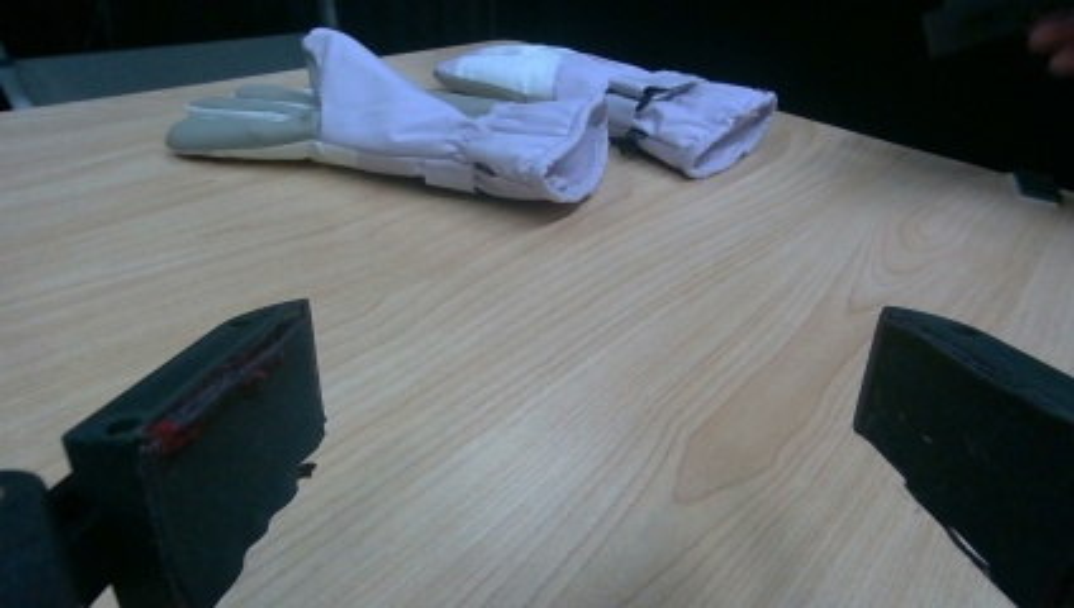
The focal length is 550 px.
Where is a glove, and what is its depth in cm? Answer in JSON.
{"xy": [692, 120], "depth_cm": 32.1}
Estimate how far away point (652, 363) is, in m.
0.195
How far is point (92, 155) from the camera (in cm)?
31.2
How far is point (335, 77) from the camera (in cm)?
29.9
